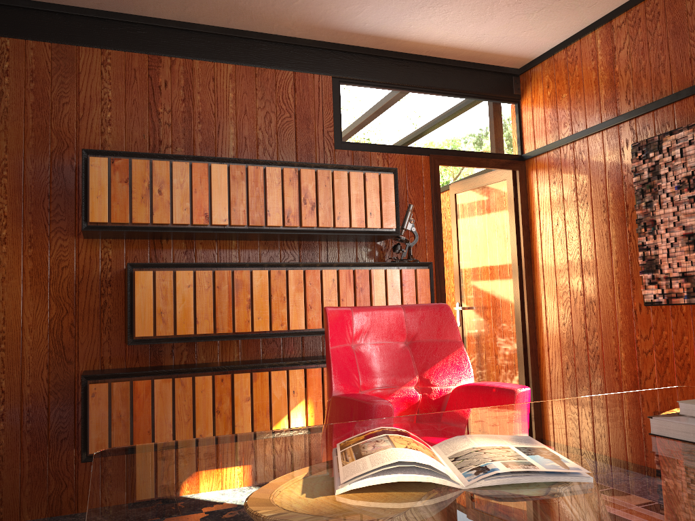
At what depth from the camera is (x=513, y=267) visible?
416 cm

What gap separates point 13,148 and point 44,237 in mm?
464

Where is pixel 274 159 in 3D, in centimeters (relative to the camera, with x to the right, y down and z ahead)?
(-42, -58, 349)

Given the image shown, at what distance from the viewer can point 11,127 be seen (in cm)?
300

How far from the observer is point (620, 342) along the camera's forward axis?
3376mm

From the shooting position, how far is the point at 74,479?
117 inches

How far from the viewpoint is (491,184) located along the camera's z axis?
4.37 m

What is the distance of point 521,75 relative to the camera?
4182 millimetres

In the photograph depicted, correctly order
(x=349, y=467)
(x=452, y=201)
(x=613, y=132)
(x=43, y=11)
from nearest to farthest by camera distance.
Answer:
1. (x=349, y=467)
2. (x=43, y=11)
3. (x=613, y=132)
4. (x=452, y=201)

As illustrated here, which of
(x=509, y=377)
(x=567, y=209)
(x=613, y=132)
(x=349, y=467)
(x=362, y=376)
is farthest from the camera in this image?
(x=509, y=377)

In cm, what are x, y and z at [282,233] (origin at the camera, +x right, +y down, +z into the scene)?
(-34, -14, 315)

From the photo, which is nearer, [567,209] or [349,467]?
[349,467]

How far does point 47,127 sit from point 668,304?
10.7 ft

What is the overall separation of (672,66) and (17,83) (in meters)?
3.32

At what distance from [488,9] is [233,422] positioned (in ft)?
8.52

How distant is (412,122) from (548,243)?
3.88 ft

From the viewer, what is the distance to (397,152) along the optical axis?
3802mm

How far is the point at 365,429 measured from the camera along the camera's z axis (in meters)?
1.51

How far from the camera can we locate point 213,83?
3402 mm

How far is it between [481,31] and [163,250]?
88.7 inches

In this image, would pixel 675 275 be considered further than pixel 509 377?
No

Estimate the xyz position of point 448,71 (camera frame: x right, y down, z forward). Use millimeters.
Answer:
(672, -1252, 3988)

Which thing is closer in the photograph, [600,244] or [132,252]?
[132,252]
